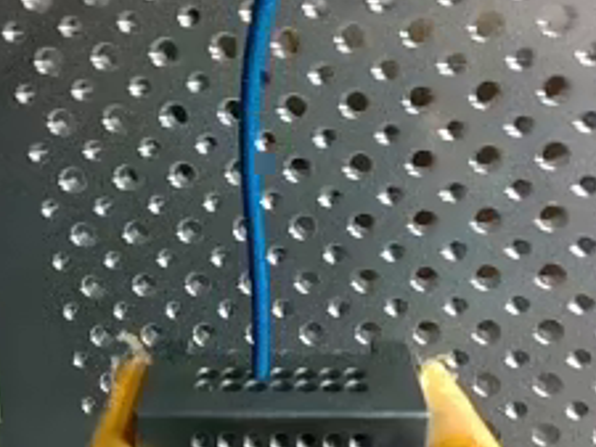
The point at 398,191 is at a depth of 10.5 in.
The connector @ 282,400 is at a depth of 4.3 in.
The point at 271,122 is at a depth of 10.3 in.
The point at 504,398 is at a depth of 11.1 in.
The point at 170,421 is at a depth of 4.2 in.
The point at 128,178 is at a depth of 10.8 in.
